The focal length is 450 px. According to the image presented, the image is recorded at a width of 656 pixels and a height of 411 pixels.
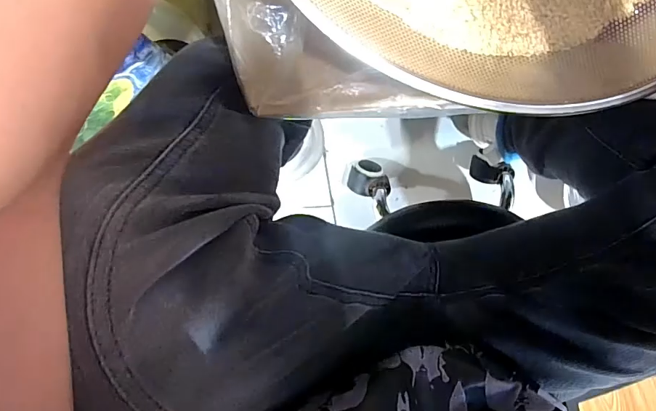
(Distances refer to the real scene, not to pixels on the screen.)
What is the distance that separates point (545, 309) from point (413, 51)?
8.64 inches

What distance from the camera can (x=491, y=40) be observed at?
0.306 metres

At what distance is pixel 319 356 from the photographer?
267mm

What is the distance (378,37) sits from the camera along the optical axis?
284 millimetres

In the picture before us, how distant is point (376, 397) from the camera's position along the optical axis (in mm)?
230

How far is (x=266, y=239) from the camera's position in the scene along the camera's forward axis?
0.816ft

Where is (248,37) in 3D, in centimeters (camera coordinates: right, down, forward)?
(-6.0, -12.4, 31.2)

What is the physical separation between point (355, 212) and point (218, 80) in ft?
1.480

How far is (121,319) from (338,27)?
0.213 metres

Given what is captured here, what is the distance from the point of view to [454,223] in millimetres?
566

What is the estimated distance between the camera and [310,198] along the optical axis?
78.7cm

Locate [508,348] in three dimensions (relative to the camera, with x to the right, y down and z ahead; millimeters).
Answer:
(143, 116, 323)

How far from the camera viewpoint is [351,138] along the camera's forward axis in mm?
857

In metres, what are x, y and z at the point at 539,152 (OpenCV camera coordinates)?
(0.240, -0.059, 0.464)

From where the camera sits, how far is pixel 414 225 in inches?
22.09
